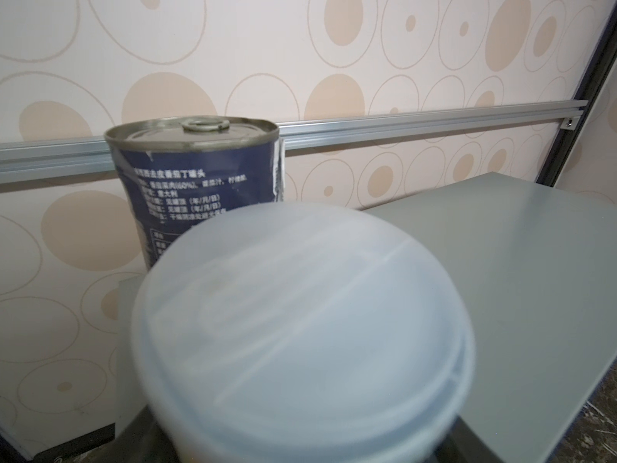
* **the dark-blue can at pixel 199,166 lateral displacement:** Left: 33 millimeters.
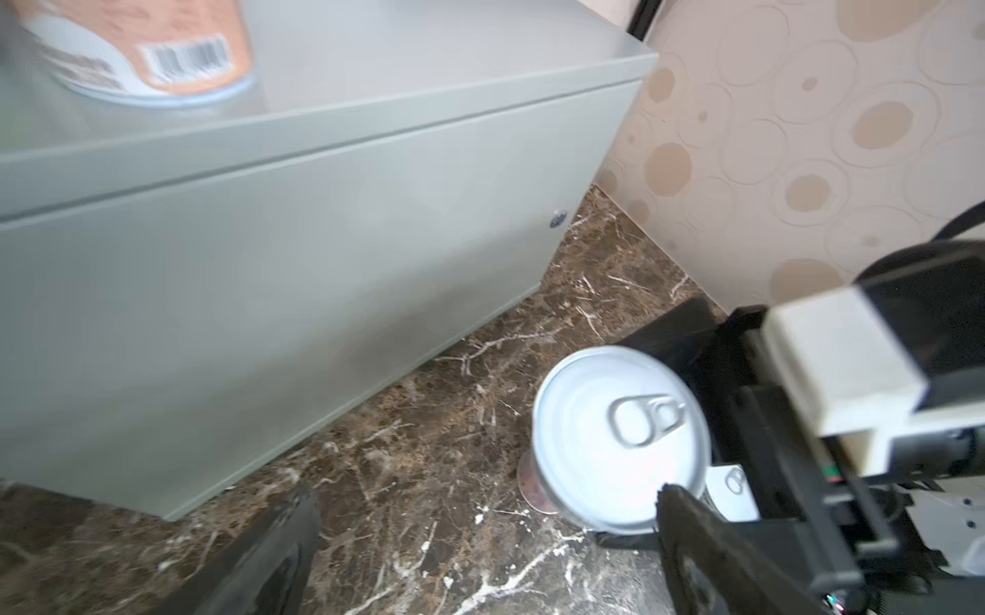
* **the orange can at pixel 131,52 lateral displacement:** Left: 127 millimeters.
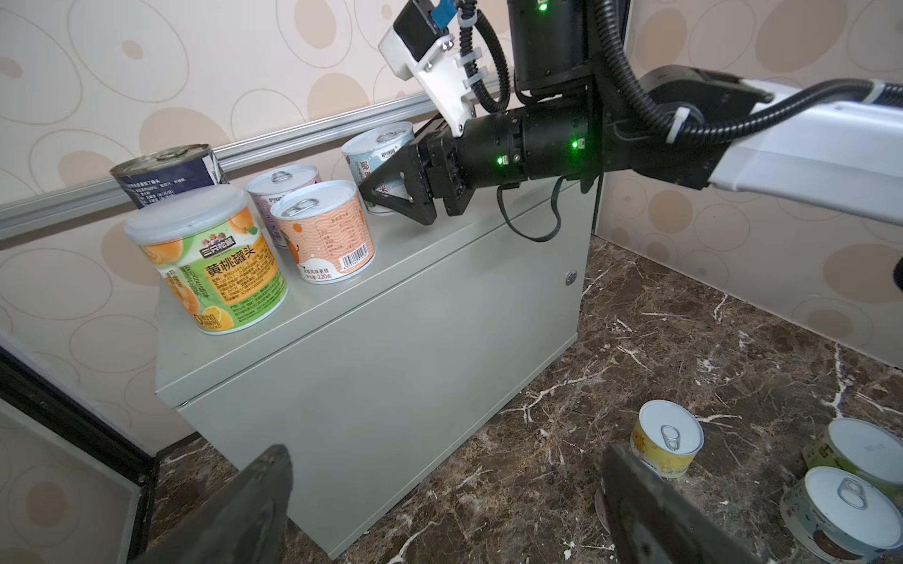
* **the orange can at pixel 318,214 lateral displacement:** Left: 101 millimeters.
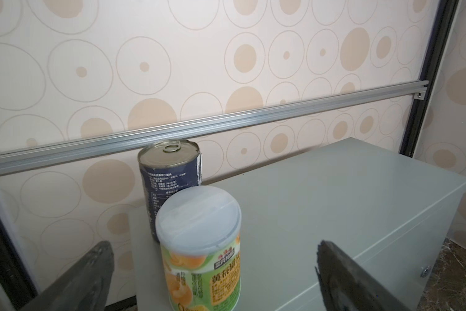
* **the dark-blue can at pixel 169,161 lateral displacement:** Left: 48 millimeters.
